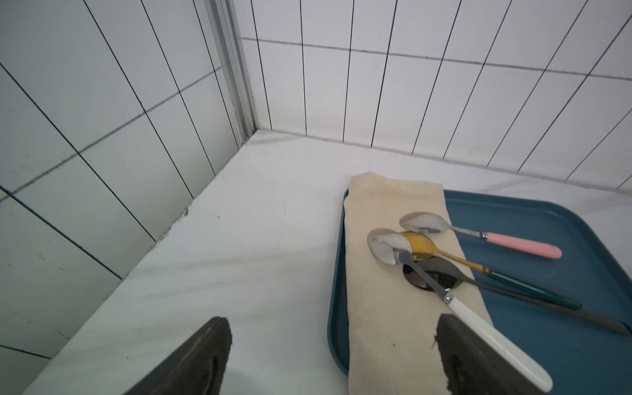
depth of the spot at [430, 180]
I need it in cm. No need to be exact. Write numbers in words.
thirty-seven centimetres
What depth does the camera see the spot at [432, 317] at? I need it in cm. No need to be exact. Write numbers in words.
twenty centimetres
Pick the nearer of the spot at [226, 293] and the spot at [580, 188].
the spot at [226, 293]
